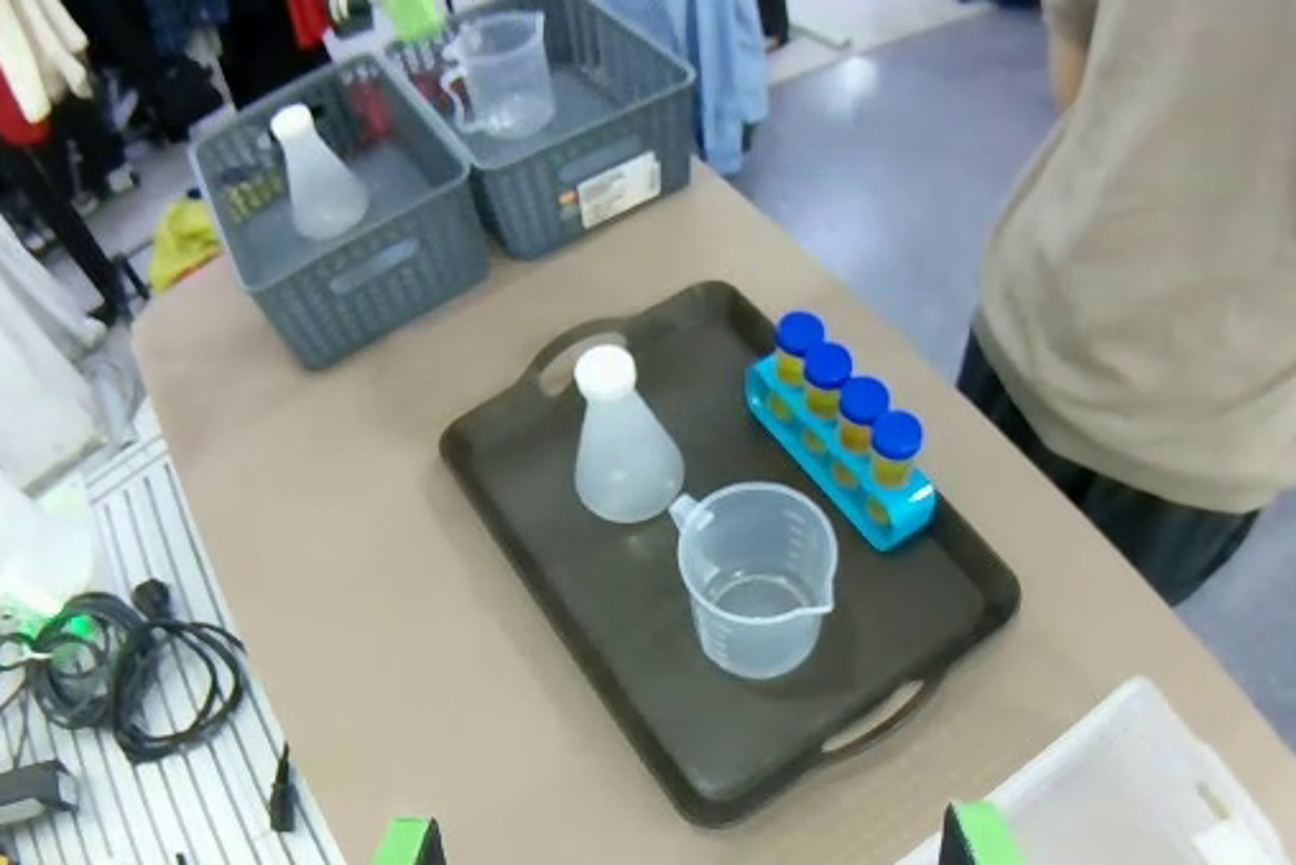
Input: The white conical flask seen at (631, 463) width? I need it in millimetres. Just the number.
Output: 61
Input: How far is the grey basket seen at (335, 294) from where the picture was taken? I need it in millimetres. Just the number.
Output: 743
